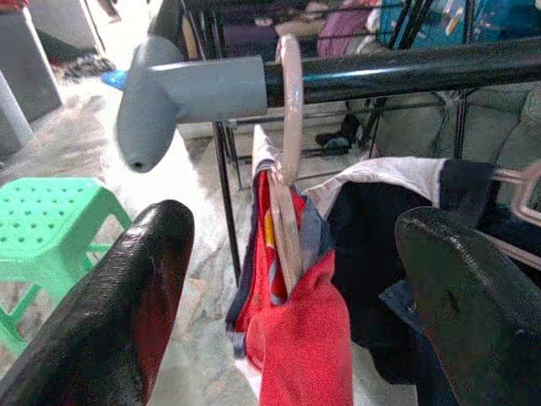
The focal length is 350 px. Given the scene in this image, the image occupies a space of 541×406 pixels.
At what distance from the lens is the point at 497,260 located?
67mm

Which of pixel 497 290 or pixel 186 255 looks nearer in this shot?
pixel 497 290

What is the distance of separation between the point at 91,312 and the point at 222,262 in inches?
42.47

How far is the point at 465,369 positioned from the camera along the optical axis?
0.072 meters

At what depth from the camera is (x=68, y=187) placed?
767mm

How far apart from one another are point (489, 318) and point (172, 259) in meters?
0.065

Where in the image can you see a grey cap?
(182, 92)

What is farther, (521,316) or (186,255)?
(186,255)

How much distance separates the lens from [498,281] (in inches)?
2.48

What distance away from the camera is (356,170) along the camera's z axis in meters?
0.358

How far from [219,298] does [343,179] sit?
2.492 ft

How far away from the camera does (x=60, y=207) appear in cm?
71.5

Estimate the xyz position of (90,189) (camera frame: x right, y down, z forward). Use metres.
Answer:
(-0.404, -0.027, 0.756)

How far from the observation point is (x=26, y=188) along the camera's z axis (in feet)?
2.518

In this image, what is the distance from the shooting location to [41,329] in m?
0.057

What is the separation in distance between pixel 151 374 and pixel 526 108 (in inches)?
35.93

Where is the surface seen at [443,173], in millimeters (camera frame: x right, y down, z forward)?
(159, -27, 322)

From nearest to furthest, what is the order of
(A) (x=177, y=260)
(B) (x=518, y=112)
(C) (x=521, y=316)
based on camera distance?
1. (C) (x=521, y=316)
2. (A) (x=177, y=260)
3. (B) (x=518, y=112)
